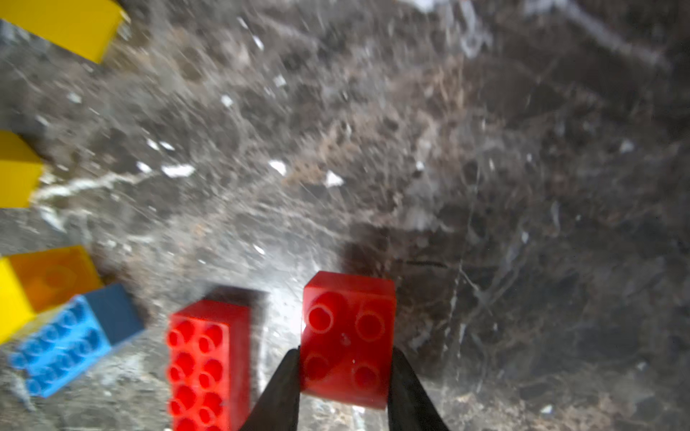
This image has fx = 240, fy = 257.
Q1. What is the depth value of the surface at (289, 61)?
A1. About 0.113 m.

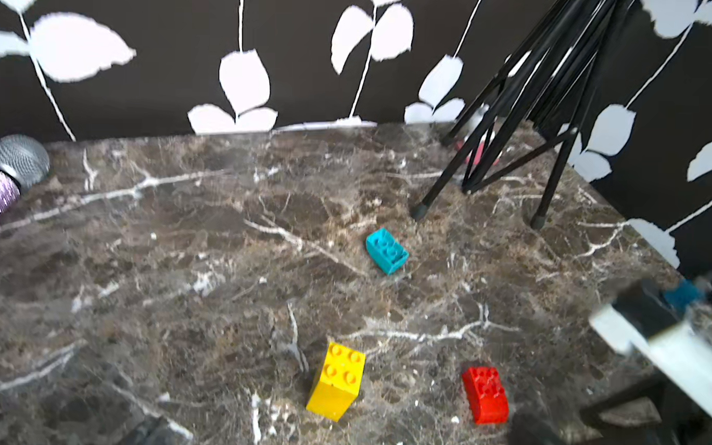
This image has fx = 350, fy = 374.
Q2. What is the depth value of the surface at (316, 189)?
A2. About 0.505 m.

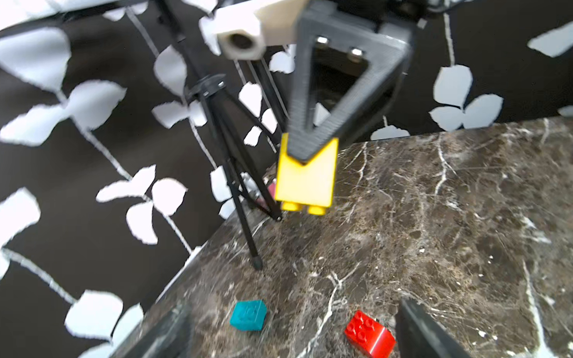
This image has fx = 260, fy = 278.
Q3. What is the depth value of the surface at (252, 254)?
A3. About 0.485 m.

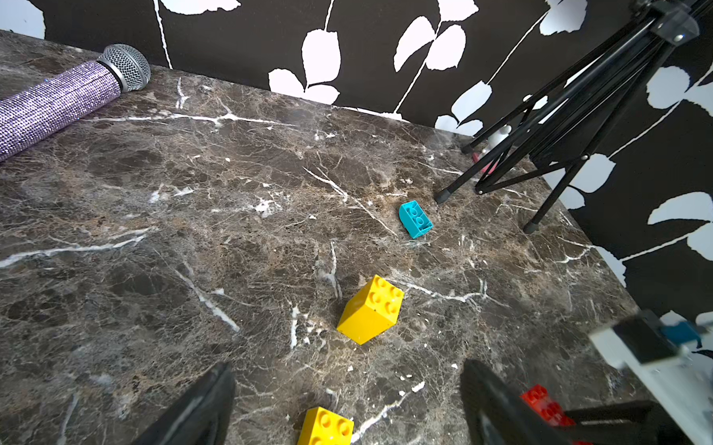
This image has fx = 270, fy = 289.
Q4. What is the depth value of the surface at (296, 11)?
A4. About 0.411 m.

